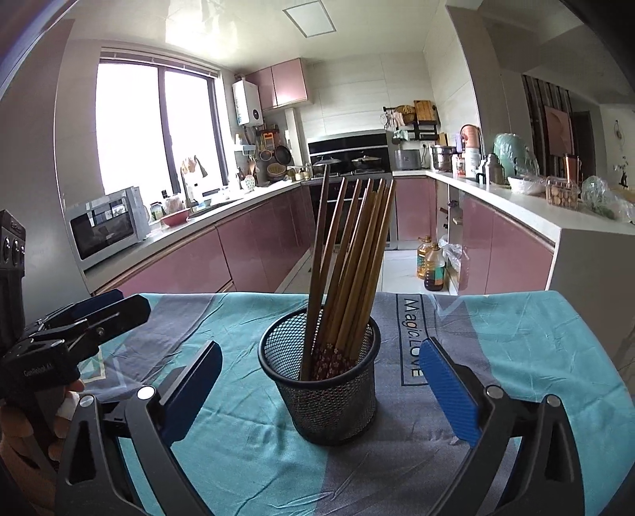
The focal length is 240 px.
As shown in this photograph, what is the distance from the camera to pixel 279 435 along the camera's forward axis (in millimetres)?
188

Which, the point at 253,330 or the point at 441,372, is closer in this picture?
the point at 441,372

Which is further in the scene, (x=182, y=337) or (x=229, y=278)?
(x=229, y=278)

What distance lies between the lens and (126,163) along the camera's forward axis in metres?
1.132

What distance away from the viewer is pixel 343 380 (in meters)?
0.135

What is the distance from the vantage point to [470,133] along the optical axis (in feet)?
3.923

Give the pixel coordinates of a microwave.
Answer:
(107, 226)

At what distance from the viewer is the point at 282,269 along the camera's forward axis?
196.3 cm

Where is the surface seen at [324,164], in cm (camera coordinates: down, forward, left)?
(-114.6, 234.8, -7.8)

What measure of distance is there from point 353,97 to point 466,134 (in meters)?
1.630

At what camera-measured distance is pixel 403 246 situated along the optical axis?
236.7 cm

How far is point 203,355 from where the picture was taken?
3.65 inches

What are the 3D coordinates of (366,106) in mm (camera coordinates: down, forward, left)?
(-1946, 2285, -577)

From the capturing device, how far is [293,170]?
103.76 inches

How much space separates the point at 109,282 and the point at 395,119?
9.408ft

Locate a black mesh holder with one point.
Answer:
(320, 386)

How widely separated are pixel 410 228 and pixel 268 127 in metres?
2.052

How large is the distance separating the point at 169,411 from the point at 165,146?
2.072m

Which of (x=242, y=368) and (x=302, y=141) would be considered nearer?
(x=242, y=368)

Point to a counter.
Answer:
[536,206]
